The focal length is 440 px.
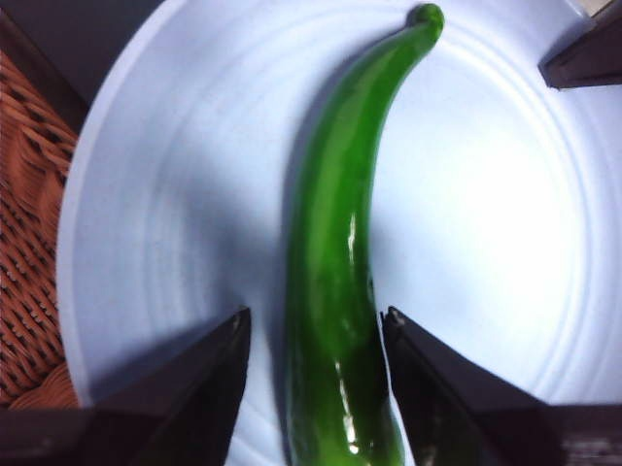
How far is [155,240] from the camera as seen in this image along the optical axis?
0.14 metres

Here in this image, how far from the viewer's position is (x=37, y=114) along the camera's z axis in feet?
0.60

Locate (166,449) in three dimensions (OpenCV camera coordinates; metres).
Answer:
(-0.026, 0.037, 0.076)

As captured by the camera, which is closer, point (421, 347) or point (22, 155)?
point (421, 347)

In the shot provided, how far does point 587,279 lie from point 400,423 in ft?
0.39

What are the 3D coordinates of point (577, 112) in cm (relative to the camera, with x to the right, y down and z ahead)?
(11.0, -5.2, 18.9)

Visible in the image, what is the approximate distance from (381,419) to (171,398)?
2.48 inches

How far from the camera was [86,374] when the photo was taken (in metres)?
0.12

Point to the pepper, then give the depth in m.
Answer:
(335, 273), 0.127 m

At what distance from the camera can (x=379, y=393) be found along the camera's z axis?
12.3 centimetres

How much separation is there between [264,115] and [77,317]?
3.48 inches

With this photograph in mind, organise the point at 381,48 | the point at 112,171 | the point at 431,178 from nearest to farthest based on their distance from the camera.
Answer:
the point at 112,171
the point at 381,48
the point at 431,178

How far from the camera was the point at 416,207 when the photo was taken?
18.2 centimetres

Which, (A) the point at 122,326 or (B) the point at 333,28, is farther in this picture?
(B) the point at 333,28

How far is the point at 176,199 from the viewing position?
14.3 centimetres

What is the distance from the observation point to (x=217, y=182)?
0.15 m

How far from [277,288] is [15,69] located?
5.57 inches

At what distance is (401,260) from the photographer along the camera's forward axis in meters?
0.18
